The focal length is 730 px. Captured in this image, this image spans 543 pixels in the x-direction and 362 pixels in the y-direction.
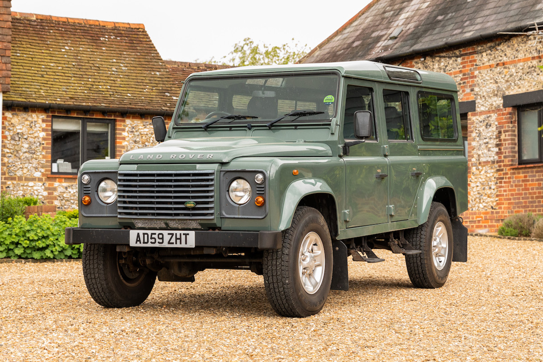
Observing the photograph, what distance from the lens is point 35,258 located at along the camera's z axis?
1116 centimetres

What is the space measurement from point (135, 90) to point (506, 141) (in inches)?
372

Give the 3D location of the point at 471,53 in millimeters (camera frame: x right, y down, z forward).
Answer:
(4523, -2880, 16516)

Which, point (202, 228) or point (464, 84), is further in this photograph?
point (464, 84)

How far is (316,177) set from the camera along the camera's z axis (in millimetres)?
6184

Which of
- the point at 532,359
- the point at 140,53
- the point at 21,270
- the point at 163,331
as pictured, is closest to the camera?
the point at 532,359

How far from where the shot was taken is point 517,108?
15766 mm

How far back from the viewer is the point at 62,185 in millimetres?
18000

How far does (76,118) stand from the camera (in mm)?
18375

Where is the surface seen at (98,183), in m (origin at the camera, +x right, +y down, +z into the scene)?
(-1.48, 0.03, 6.24)

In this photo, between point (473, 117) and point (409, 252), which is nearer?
point (409, 252)

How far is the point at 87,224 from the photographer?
6262 mm

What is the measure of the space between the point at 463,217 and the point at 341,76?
11226 millimetres

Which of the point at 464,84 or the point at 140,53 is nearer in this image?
the point at 464,84

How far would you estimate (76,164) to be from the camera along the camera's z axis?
60.8 feet

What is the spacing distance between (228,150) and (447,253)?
375 cm

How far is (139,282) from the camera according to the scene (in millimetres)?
6910

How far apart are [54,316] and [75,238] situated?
0.71 meters

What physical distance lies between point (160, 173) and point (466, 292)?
150 inches

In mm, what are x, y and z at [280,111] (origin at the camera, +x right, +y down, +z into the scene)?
(86, -657, 6871)

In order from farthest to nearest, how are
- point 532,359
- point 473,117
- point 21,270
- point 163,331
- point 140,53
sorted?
1. point 140,53
2. point 473,117
3. point 21,270
4. point 163,331
5. point 532,359

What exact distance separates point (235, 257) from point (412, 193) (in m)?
2.51

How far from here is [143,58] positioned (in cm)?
2064
